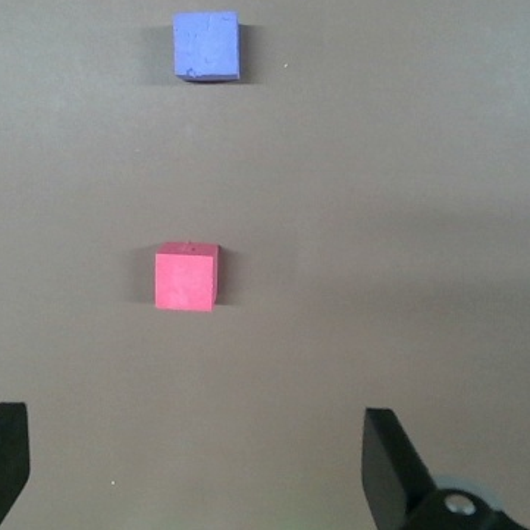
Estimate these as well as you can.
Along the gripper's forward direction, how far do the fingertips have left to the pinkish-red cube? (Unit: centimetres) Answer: 42.1 centimetres
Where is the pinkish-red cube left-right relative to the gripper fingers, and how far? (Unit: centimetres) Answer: 3.5 centimetres to the left
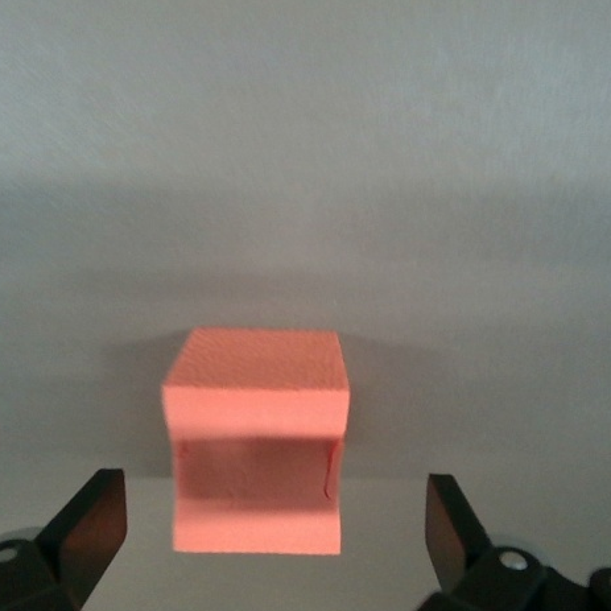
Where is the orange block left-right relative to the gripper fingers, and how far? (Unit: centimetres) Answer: 0.5 centimetres to the left
